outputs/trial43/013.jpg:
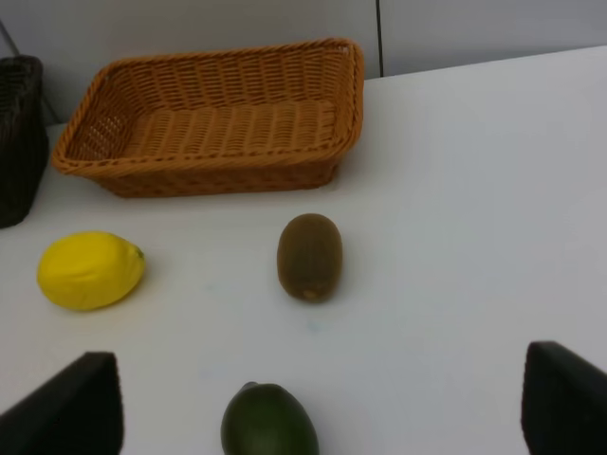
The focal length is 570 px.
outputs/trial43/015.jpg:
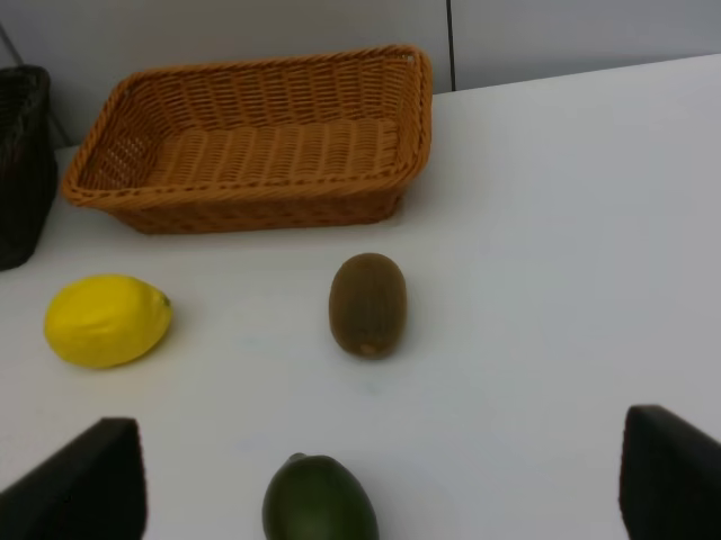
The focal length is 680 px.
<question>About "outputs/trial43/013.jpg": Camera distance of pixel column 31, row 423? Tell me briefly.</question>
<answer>Looks like 0.089 meters.</answer>
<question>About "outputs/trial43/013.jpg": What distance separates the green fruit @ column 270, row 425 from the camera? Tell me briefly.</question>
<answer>0.342 meters, roughly.</answer>
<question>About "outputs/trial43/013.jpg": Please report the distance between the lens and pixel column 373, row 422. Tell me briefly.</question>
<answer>0.387 meters or so.</answer>
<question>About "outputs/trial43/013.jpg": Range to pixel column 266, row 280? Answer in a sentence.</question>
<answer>I'd say 0.484 meters.</answer>
